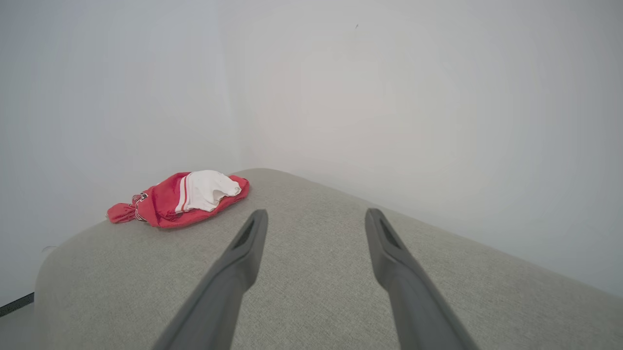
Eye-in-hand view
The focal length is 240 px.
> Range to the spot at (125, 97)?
762 millimetres
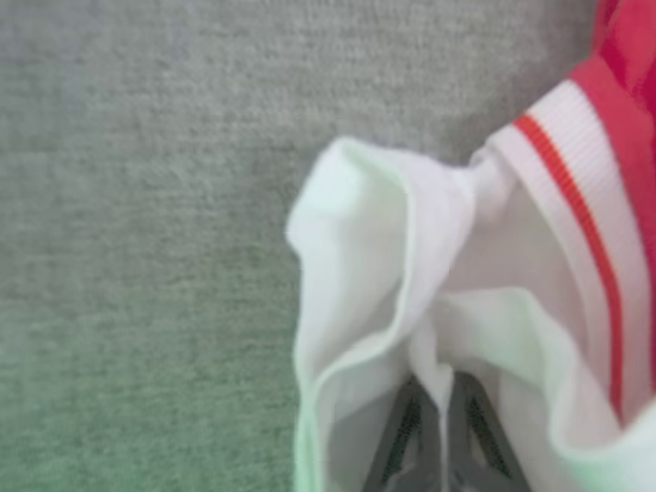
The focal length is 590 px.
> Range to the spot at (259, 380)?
96 millimetres
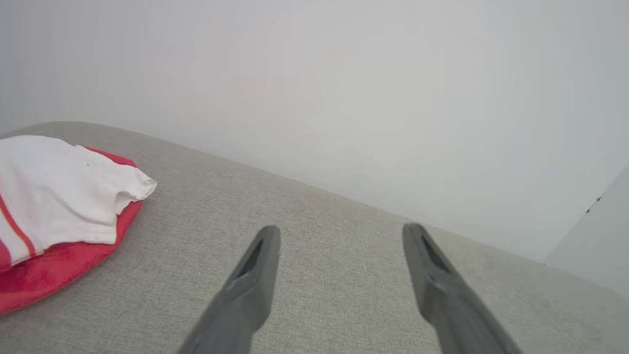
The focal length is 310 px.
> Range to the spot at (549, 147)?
601 millimetres
